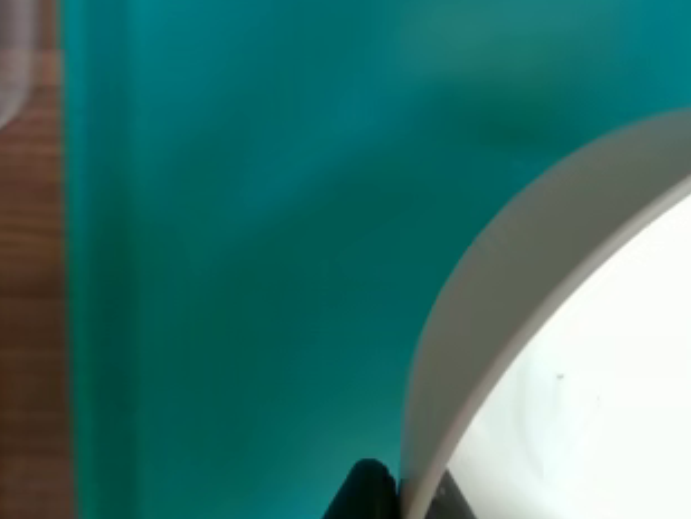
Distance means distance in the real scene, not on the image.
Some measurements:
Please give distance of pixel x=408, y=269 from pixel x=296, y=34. approximately 8.0 centimetres
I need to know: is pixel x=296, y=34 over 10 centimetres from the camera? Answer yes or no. yes
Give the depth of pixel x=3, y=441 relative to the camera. approximately 25.0 centimetres
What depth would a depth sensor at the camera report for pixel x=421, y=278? approximately 23.4 centimetres
